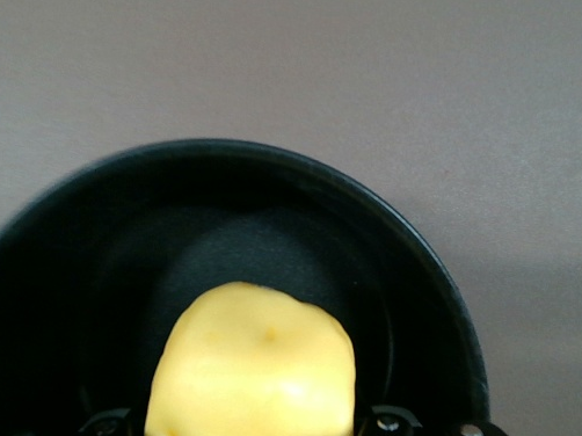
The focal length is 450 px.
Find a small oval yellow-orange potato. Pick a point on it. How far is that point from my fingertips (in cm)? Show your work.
Where the fingertips would meet: pixel (257, 380), depth ≈ 16.4 cm
Small oval yellow-orange potato: pixel (252, 387), depth ≈ 11.6 cm
Ahead = object depth - fingertip depth = 11.6 - 16.4 = -4.8 cm
Right of the fingertips ≈ 0.2 cm
Down from the fingertips ≈ -1.6 cm
Straight-line distance = sqrt(ahead^2 + right^2 + down^2) = sqrt((-4.8)^2 + 0.2^2 + (-1.6)^2) = 5.1 cm
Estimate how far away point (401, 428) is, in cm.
11.0
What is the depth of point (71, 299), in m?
0.19
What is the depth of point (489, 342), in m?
0.21
